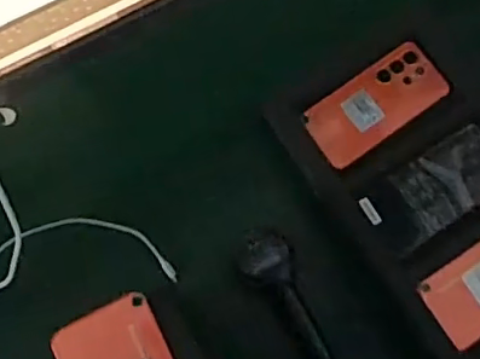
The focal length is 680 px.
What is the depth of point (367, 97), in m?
0.78
